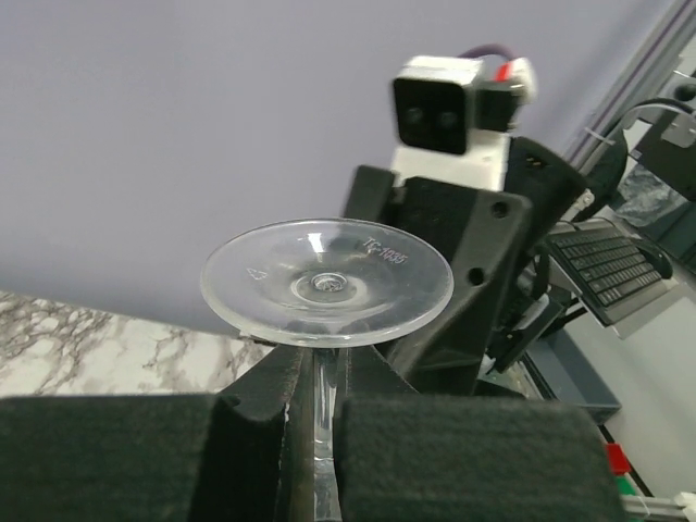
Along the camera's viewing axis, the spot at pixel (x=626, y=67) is 0.560 meters out.
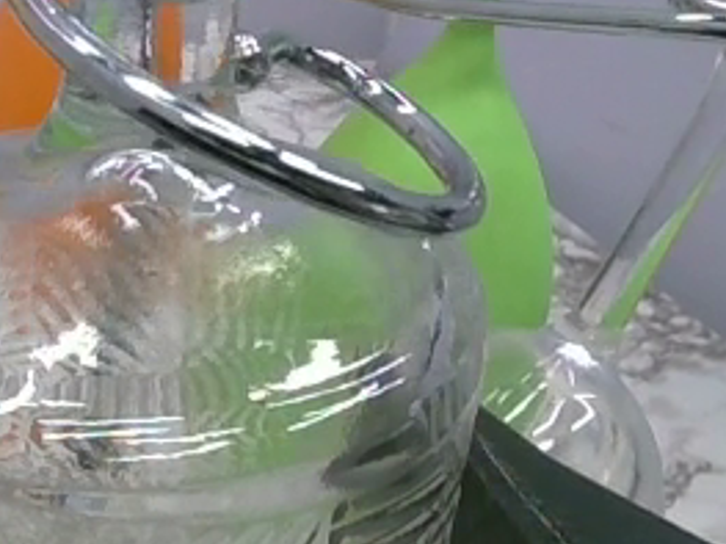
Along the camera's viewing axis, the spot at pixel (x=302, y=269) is 0.099 meters out.
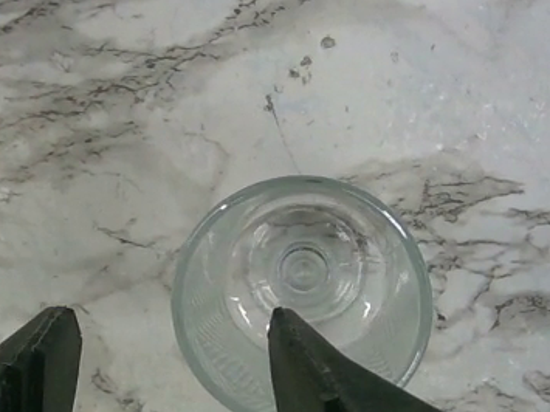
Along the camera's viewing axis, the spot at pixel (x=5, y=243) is 0.279 meters out.
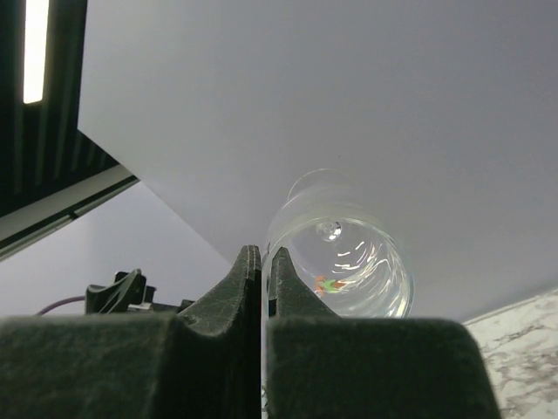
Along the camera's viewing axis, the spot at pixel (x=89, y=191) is 3.110 meters out.
